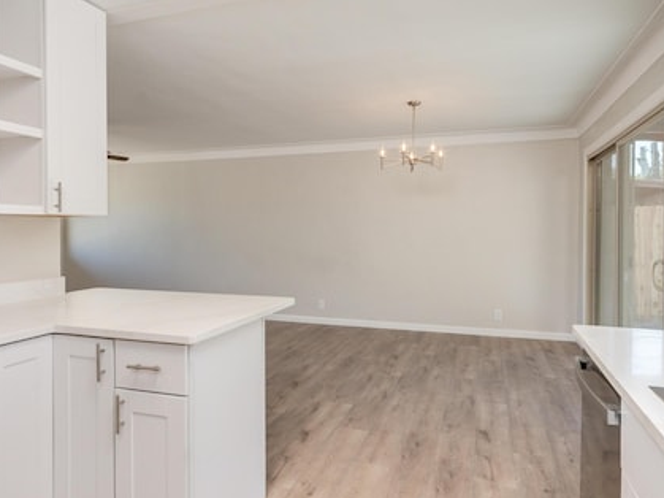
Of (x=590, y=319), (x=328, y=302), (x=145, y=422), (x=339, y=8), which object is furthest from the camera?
(x=328, y=302)

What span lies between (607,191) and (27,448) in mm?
4589

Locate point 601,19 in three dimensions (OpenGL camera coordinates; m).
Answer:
(1.47, 1.27, -2.53)

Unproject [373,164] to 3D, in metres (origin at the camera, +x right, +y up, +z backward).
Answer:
(0.50, 1.09, -5.70)

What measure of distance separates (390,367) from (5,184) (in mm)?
3375

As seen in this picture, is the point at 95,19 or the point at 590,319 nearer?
the point at 95,19

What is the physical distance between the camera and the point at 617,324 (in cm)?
384

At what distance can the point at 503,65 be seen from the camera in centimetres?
319

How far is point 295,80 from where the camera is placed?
11.2 feet

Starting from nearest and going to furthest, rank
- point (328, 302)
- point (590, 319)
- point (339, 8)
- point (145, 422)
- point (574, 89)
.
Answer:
point (145, 422) → point (339, 8) → point (574, 89) → point (590, 319) → point (328, 302)

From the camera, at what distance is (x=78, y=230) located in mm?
6978

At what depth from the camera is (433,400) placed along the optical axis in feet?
11.3

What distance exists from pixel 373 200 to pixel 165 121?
2668mm

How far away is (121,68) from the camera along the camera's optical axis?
3116mm

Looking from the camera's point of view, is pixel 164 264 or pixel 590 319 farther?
pixel 164 264

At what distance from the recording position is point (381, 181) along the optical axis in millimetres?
5675

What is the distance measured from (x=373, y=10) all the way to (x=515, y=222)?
365 centimetres

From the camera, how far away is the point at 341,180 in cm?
581

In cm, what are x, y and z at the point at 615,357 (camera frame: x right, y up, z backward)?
(82, -32, -138)

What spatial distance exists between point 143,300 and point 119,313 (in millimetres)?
326

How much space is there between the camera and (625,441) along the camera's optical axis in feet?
4.04

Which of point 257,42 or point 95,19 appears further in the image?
point 257,42

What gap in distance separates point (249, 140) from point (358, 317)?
2705 millimetres
